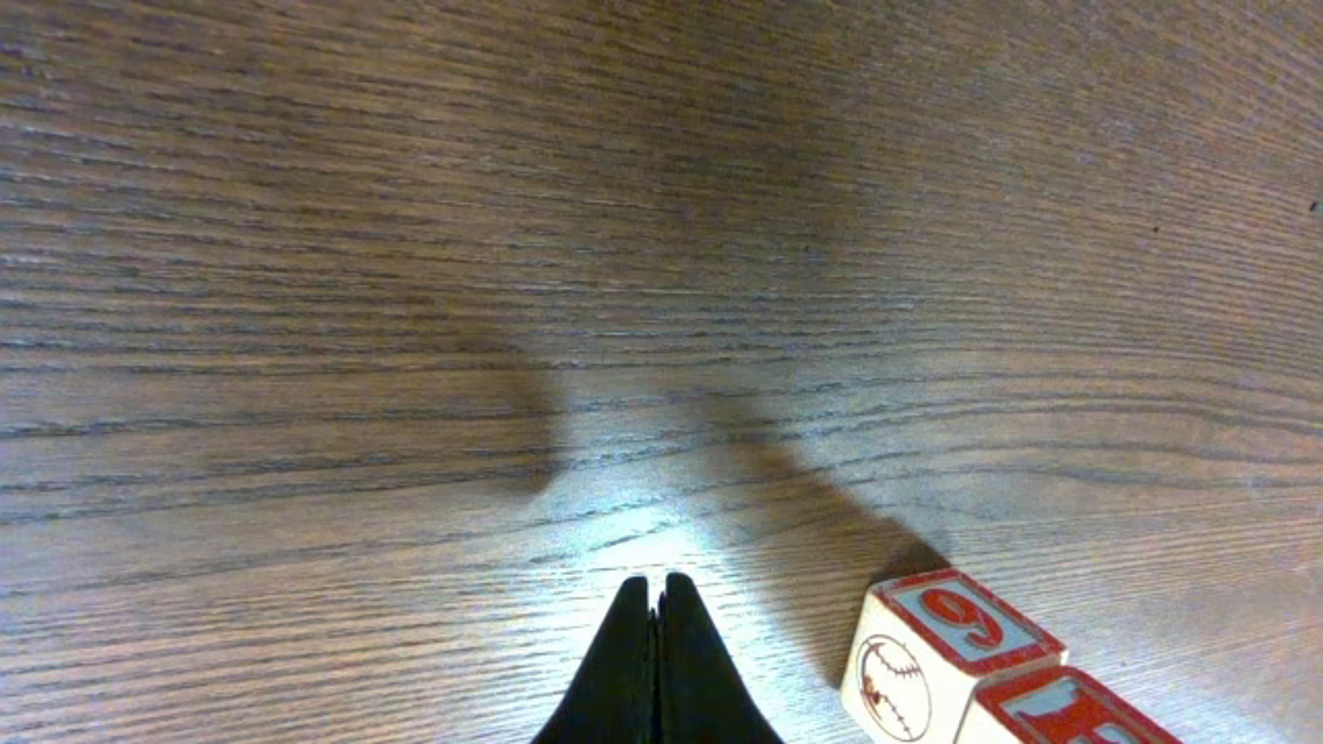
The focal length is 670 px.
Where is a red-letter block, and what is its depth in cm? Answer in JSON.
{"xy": [947, 641], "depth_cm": 13.4}
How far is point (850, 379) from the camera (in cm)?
12.6
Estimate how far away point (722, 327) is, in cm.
11.1
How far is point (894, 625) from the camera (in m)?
0.140
